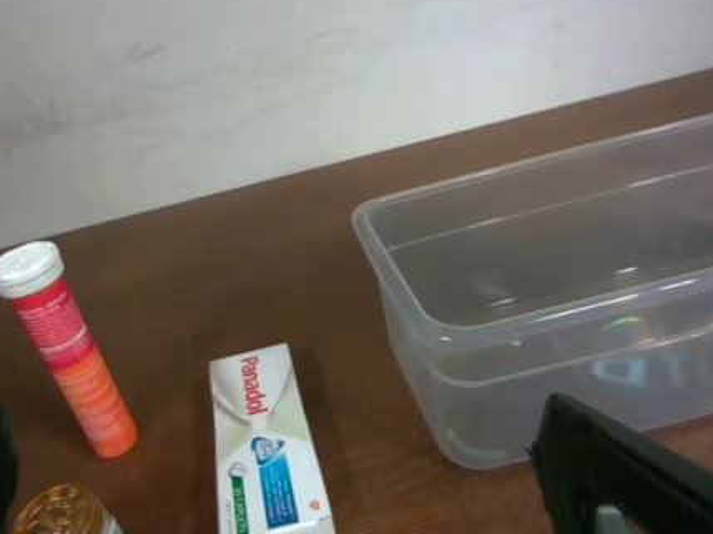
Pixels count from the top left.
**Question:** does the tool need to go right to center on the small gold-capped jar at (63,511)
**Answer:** No

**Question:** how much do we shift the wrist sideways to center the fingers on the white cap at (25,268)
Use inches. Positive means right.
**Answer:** -4.7

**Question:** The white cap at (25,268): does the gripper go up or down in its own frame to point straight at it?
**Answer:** down

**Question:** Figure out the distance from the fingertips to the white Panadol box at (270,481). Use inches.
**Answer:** 7.1

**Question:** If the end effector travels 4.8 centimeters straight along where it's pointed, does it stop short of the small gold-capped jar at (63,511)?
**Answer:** Yes

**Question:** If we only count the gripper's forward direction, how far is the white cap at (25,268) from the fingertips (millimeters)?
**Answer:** 149

